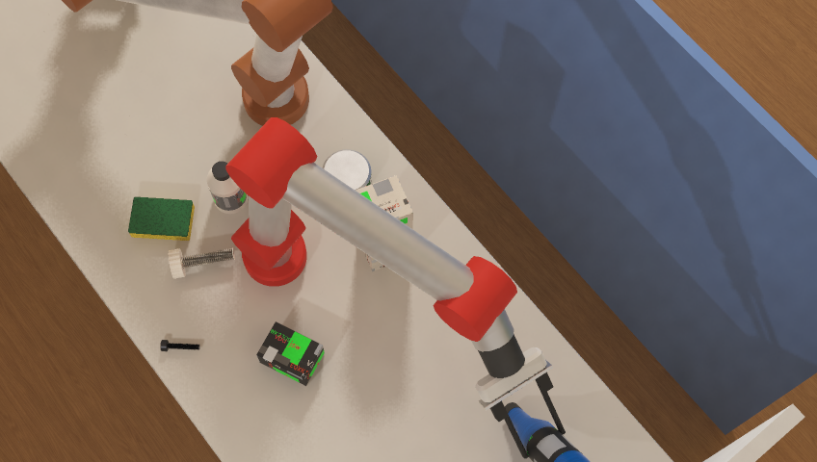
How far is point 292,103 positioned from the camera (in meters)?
1.927

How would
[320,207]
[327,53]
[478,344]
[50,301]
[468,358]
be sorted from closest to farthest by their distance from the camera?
[320,207] < [478,344] < [468,358] < [50,301] < [327,53]

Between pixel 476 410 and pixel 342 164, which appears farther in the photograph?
pixel 342 164

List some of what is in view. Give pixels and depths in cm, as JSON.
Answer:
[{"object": "bolt", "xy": [195, 260], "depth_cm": 182.2}, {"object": "bottle", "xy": [542, 438], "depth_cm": 162.0}]

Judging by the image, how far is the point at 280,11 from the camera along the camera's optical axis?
153.8 centimetres

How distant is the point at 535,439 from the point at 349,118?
67.3cm

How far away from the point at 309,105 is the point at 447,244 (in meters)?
0.361

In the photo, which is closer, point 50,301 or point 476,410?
point 476,410

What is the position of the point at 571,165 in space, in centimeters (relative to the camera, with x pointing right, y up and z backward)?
(32.3, 13.0, -216.7)

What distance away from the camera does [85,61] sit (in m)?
1.991

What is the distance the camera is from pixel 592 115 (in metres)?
1.959

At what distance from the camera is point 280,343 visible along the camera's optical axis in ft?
5.745

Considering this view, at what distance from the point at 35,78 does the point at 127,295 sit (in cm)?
45.8

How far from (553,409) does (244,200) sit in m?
0.636

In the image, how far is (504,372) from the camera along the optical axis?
1558 millimetres

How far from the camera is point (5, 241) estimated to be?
8.241ft

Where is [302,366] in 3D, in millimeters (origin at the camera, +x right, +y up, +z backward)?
(-169, -215, -1738)

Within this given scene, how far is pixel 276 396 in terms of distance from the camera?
1.770m
